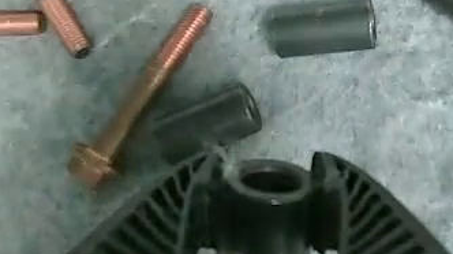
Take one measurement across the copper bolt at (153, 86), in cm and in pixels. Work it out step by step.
Real span ≈ 7.3 cm
Edge pixels: (79, 178), (212, 15)
Span in the image = sqrt((212 - 79)^2 + (178 - 15)^2) = 210 px
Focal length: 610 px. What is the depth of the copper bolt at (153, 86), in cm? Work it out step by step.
Distance = focal length * real span / span in the image = 610 * 7.3 / 210 = 21.2 cm
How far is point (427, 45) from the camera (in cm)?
21.0
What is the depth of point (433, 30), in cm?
21.1
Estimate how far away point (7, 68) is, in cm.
24.3
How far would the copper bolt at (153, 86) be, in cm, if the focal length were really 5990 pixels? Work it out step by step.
Distance = focal length * real span / span in the image = 5990 * 7.3 / 210 = 208.2 cm
